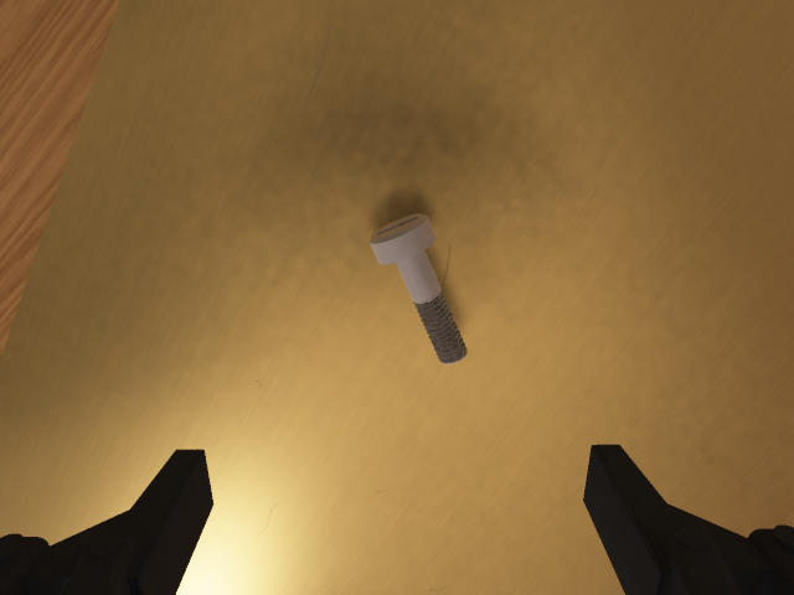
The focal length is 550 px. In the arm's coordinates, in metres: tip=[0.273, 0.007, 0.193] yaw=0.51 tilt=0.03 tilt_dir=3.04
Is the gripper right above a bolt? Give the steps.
Bolt: at (421, 280)
Going straight down, the gripper lands at: (402, 288)
Offset right in the picture ≈ 0.007 m
Offset up in the picture ≈ 0.010 m
Picture right, in the arm's axes = (cos(yaw), sin(yaw)) = (cos(0.51), sin(0.51)) = (0.873, 0.488)
Picture up, in the arm's axes = (-sin(yaw), cos(yaw)) = (-0.488, 0.873)
Move = offset right × picture right + offset up × picture up = 0.007 × (0.873, 0.488) + 0.010 × (-0.488, 0.873) = (0.001, 0.012) m
Target = tip + move = (0.273, 0.007) + (0.001, 0.012) = (0.274, 0.019) m
Length of the move = √(0.001² + 0.012²) = 0.012 m
Lined up (within 0.02 m)? 0.012 < 0.02, so yes
